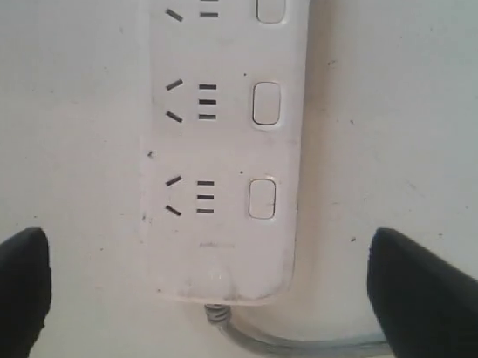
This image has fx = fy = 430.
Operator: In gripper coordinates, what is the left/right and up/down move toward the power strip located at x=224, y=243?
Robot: Right: 0.7 cm, down: 3.4 cm.
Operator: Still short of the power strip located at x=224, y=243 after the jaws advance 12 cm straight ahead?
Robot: No.
